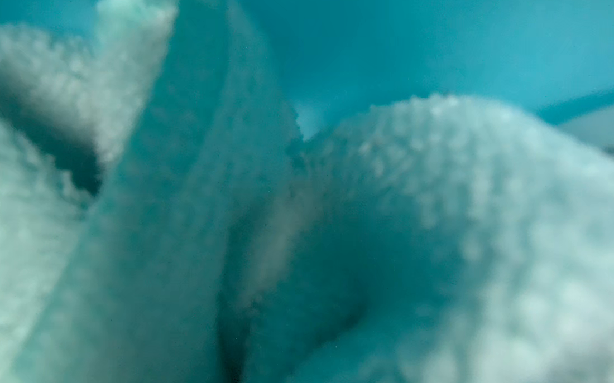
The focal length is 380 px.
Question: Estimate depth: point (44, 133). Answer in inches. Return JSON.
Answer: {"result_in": 2.6}

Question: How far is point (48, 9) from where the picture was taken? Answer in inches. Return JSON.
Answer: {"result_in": 2.8}

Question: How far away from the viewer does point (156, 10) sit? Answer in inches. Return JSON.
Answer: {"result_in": 2.6}

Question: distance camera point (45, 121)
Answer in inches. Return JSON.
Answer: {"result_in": 2.6}

